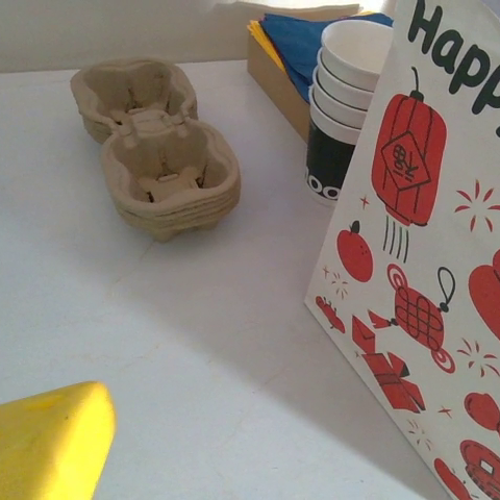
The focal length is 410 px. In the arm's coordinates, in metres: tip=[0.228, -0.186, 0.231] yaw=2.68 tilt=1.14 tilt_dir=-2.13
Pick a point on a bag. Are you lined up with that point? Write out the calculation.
Bag: at (479, 270)
Where the gripper would land if lowered straight down: below the picture
Gap right in the picture ≈ 0.078 m
Gap up in the picture ≈ 0.071 m
Picture right, in the arm's axes = (cos(yaw), sin(yaw)) = (cos(2.68), sin(2.68)) = (-0.895, 0.445)
Picture up, in the arm's axes = (-sin(yaw), cos(yaw)) = (-0.445, -0.895)
Move = gap right × picture right + gap up × picture up = 0.078 × (-0.895, 0.445) + 0.071 × (-0.445, -0.895) = (-0.101, -0.029) m
Goal = tip + move = (0.228, -0.186) + (-0.101, -0.029) = (0.127, -0.215) m
Distance to move = √((-0.101)² + (-0.029)²) = 0.105 m
Lined up (within 0.02 m)? 0.105 ≥ 0.02, so no
